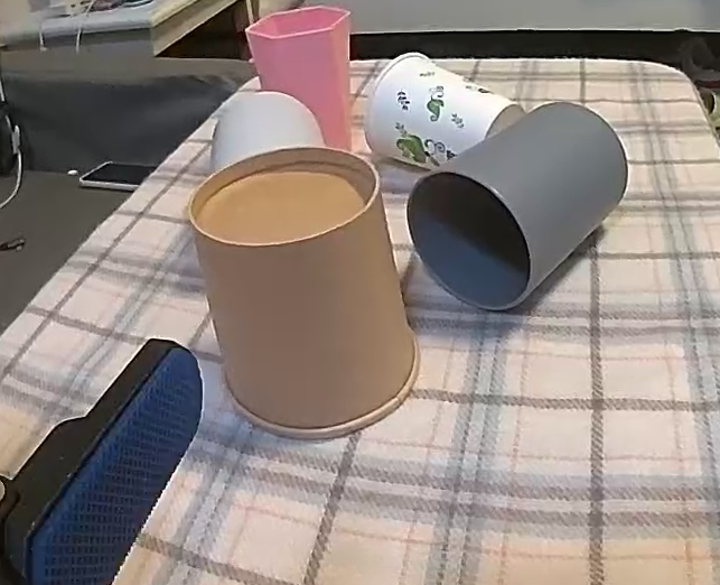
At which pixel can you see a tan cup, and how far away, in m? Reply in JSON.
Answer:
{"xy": [304, 286], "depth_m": 0.237}

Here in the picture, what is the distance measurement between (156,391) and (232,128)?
0.29m

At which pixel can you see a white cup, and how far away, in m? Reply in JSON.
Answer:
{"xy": [267, 127], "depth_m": 0.353}

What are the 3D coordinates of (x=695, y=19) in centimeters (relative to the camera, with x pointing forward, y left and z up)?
(129.3, -72.8, 58.2)

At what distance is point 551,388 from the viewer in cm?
27.6

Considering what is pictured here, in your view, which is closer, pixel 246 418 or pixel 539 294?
pixel 246 418

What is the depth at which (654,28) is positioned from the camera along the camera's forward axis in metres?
1.33

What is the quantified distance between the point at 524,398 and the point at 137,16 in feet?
3.41

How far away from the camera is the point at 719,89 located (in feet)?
4.94

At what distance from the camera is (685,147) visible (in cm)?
41.4

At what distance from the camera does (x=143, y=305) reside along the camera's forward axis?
0.36m

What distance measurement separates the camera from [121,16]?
1084mm

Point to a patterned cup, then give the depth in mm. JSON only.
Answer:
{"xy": [436, 109], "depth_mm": 390}

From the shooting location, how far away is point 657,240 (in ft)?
1.12

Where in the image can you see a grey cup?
(519, 221)

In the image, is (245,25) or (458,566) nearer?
(458,566)

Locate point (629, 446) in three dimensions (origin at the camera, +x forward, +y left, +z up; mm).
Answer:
(243, -98, -61)

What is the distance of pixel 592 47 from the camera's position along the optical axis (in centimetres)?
158.6

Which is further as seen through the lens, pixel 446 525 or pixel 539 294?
pixel 539 294

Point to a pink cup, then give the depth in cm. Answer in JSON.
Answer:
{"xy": [300, 67], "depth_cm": 41.9}

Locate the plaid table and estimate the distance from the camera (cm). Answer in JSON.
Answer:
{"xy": [548, 516], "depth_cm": 22.7}

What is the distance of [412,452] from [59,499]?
19.5cm

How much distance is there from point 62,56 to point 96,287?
763 mm
